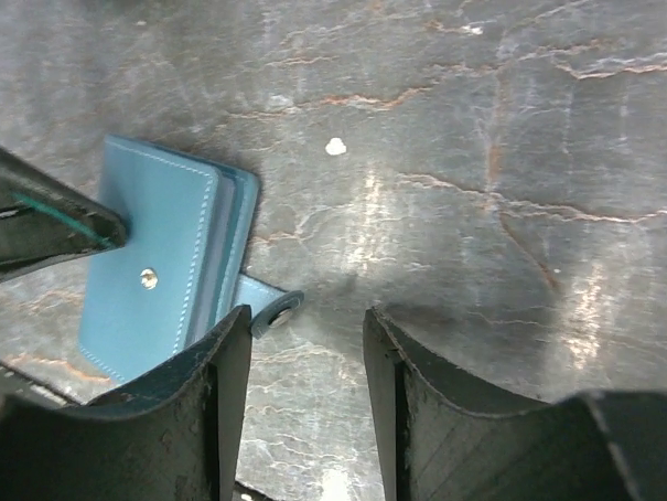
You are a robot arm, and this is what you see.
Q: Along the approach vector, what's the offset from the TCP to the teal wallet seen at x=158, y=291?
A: 2.5 centimeters
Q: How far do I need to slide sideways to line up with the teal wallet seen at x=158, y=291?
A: Left by 6.1 centimeters
